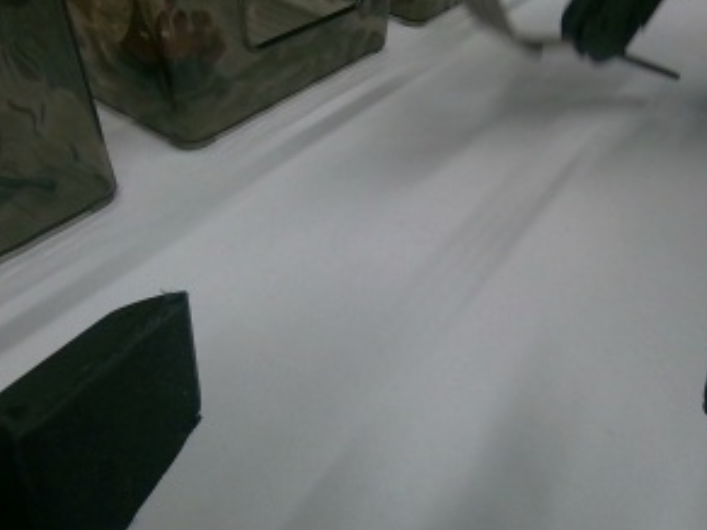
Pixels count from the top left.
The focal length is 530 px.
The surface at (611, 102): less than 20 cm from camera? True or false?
False.
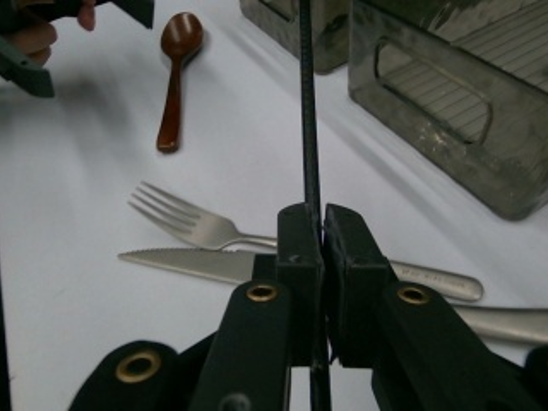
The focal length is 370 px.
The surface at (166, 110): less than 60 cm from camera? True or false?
True.
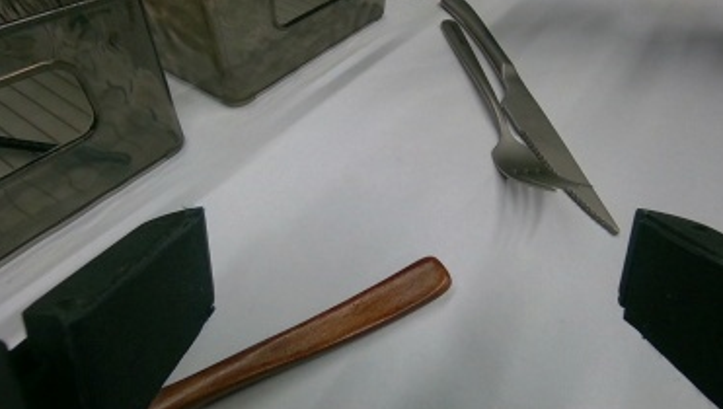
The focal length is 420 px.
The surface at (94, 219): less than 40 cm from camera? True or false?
True.
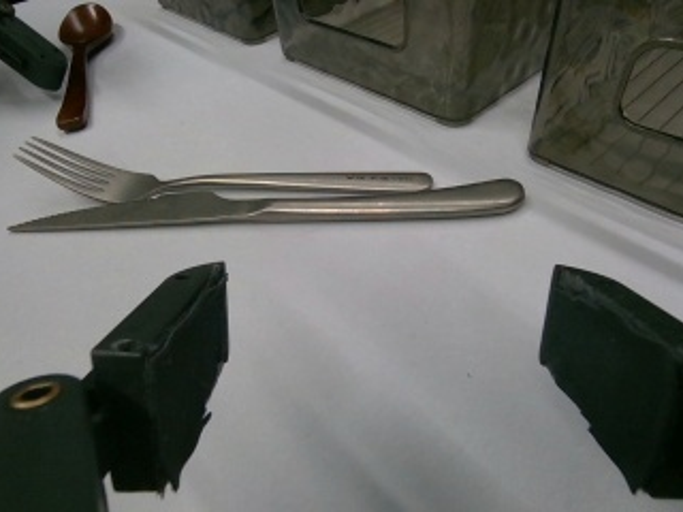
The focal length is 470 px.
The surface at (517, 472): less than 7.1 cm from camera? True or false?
False.
